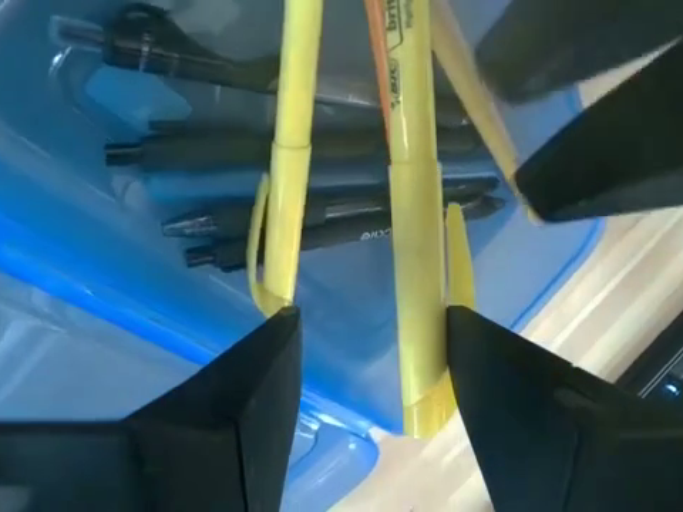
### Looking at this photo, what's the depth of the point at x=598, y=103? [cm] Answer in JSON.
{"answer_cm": 8.9}

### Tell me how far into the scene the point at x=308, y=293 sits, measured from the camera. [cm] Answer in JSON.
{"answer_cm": 19.7}

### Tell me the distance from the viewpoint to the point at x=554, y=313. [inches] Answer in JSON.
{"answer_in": 12.5}

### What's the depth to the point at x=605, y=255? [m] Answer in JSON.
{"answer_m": 0.322}

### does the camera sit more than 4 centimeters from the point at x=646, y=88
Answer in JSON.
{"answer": true}

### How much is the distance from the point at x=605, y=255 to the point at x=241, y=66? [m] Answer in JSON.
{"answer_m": 0.285}

